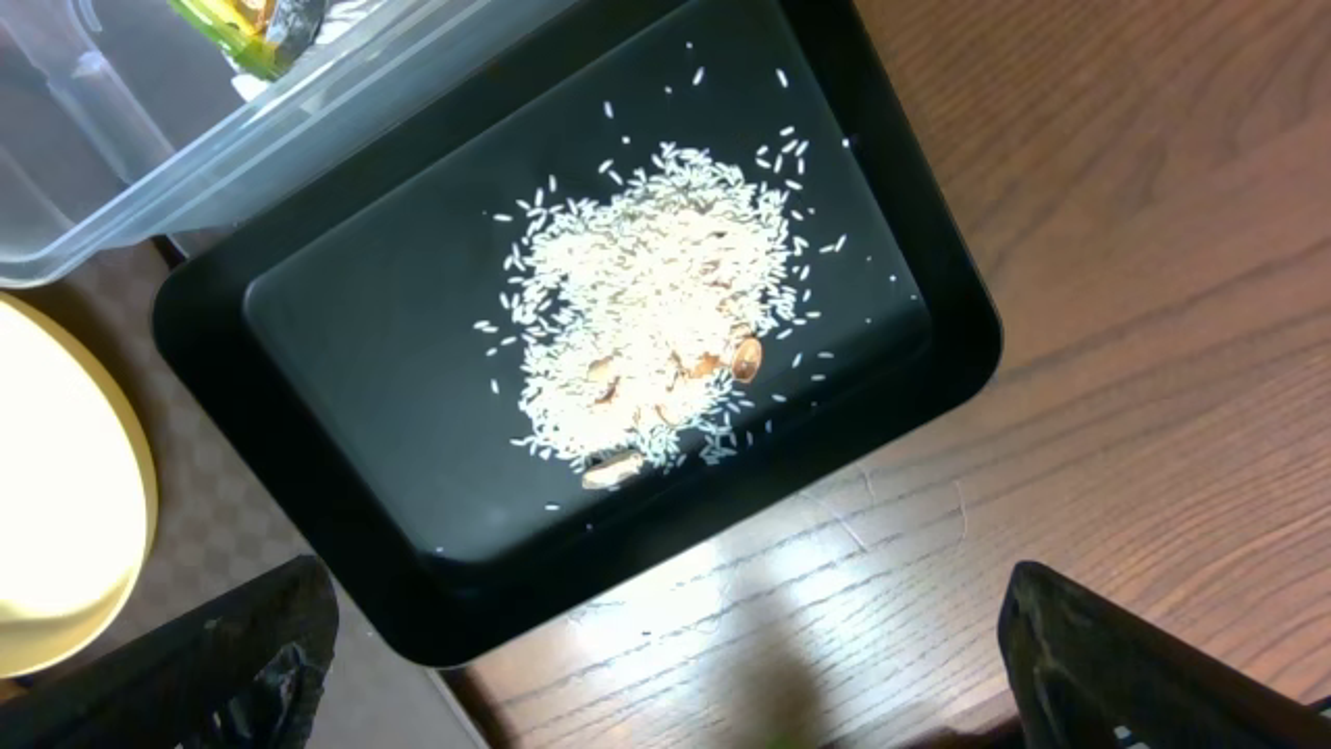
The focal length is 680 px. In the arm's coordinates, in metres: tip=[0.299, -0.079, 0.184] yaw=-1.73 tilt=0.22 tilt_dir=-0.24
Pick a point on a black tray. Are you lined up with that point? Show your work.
Black tray: at (321, 344)
Spot straight below the gripper: (653, 361)
Gap right in the image ≈ -0.140 m
Gap up in the image ≈ 0.006 m
Image right, in the arm's axes = (cos(yaw), sin(yaw)) = (cos(-1.73), sin(-1.73)) = (-0.159, -0.987)
Image up, in the arm's axes = (-sin(yaw), cos(yaw)) = (0.987, -0.159)
Move = gap right × image right + gap up × image up = -0.140 × (-0.159, -0.987) + 0.006 × (0.987, -0.159) = (0.028, 0.137) m
New position = tip + move = (0.299, -0.079) + (0.028, 0.137) = (0.327, 0.058) m
Length of the move = √(0.028² + 0.137²) = 0.140 m
Lined up (within 0.02 m)? 0.140 ≥ 0.02, so no
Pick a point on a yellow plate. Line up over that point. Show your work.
Yellow plate: at (75, 458)
Spot straight below the gripper: (653, 361)
Gap right in the image ≈ -0.254 m
Gap up in the image ≈ -0.045 m
Image right, in the arm's axes = (cos(yaw), sin(yaw)) = (cos(-1.73), sin(-1.73)) = (-0.159, -0.987)
Image up, in the arm's axes = (-sin(yaw), cos(yaw)) = (0.987, -0.159)
Move = gap right × image right + gap up × image up = -0.254 × (-0.159, -0.987) + (-0.045) × (0.987, -0.159) = (-0.004, 0.258) m
New position = tip + move = (0.299, -0.079) + (-0.004, 0.258) = (0.295, 0.179) m
Length of the move = √((-0.004)² + 0.258²) = 0.258 m
Lined up already (within 0.02 m)? 0.258 ≥ 0.02, so no
